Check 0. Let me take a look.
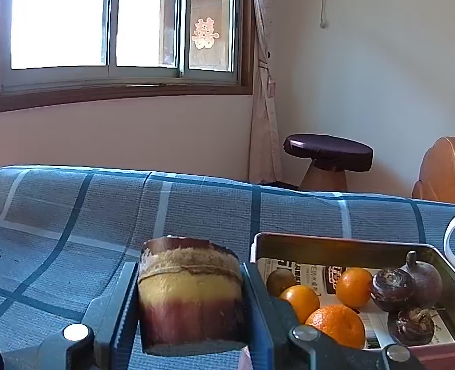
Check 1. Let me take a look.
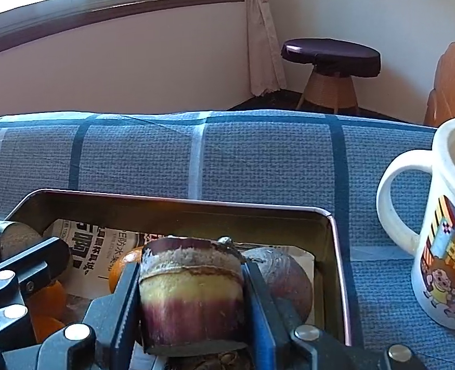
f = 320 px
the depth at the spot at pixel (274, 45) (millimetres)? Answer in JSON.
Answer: {"estimate_mm": 2112}
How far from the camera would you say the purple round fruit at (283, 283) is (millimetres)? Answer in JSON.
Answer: {"estimate_mm": 133}
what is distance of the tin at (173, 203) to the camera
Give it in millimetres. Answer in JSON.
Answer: {"estimate_mm": 185}
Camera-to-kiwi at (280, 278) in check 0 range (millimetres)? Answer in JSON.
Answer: {"estimate_mm": 266}
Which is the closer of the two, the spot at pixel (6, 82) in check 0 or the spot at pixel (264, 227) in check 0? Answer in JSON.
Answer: {"estimate": "spot at pixel (264, 227) in check 0"}
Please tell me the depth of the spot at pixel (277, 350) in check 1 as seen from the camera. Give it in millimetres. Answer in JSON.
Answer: {"estimate_mm": 71}
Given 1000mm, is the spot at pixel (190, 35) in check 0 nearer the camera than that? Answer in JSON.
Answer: {"estimate": false}
